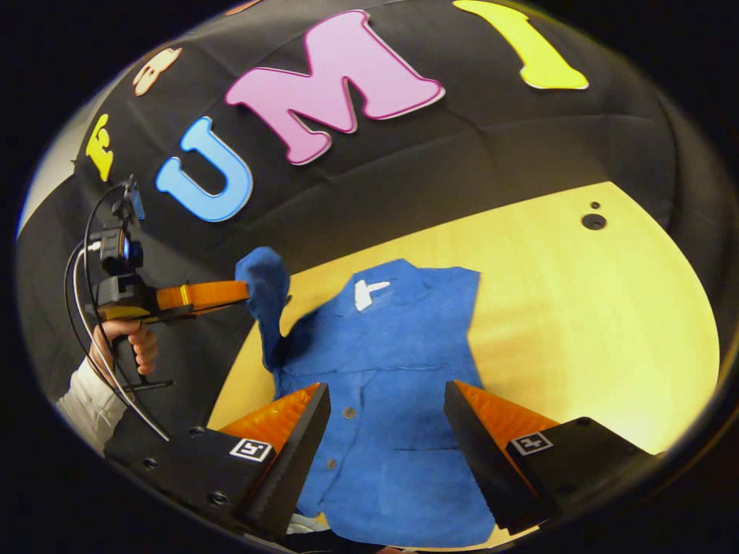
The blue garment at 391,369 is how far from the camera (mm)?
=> 341
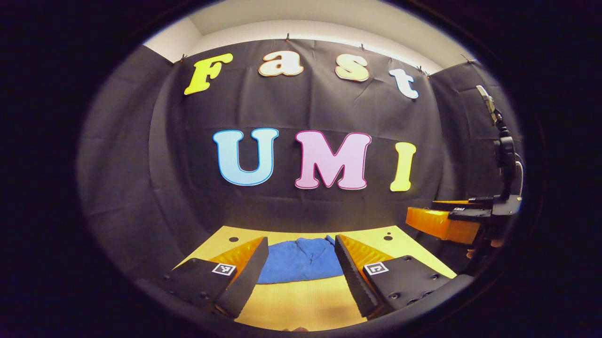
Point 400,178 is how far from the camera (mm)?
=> 601
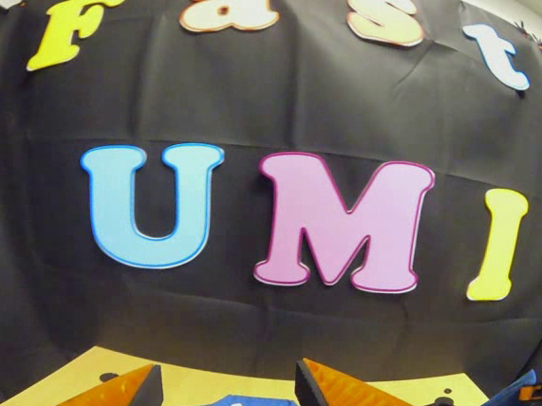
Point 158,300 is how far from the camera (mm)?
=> 642
